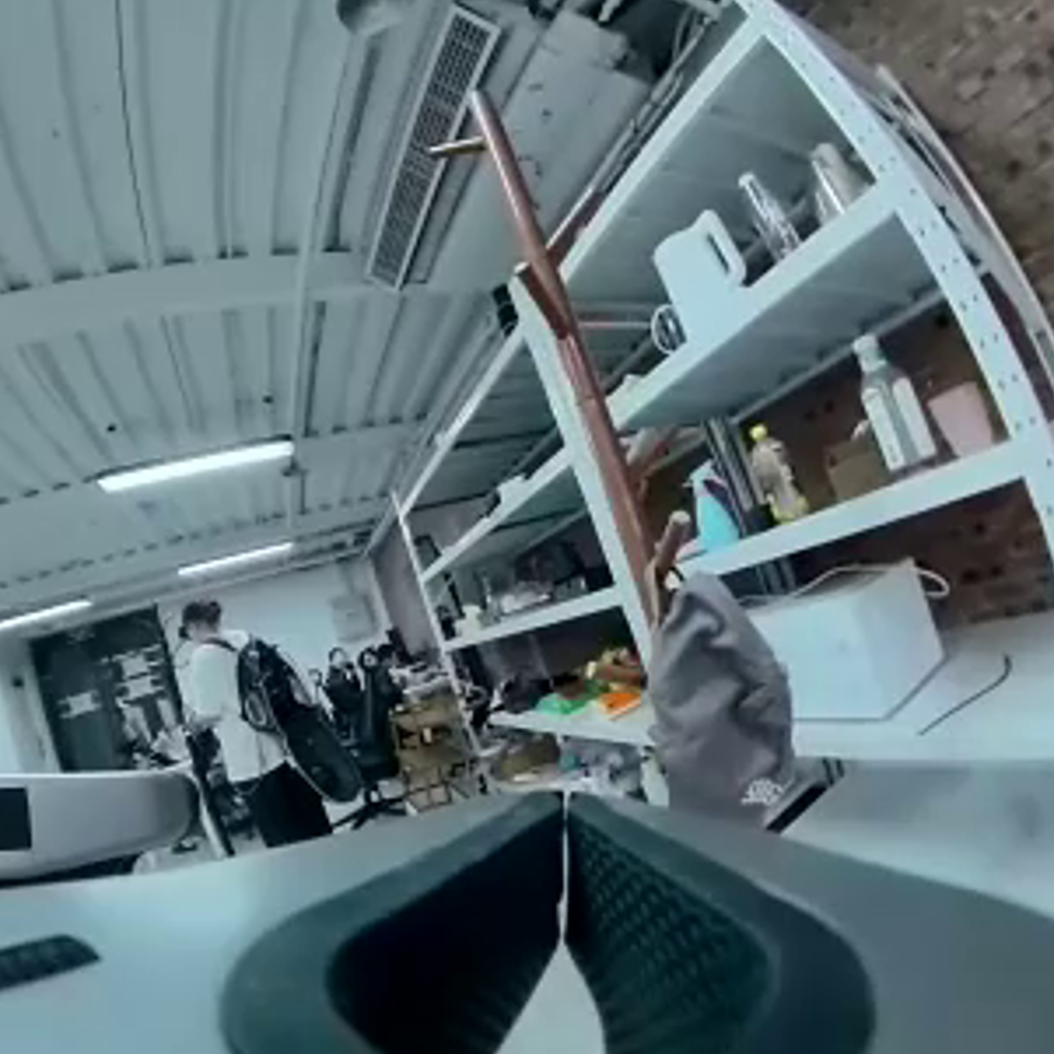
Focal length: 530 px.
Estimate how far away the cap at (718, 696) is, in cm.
43.8
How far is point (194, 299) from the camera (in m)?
1.884
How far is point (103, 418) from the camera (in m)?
2.563
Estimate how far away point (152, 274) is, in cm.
178.9
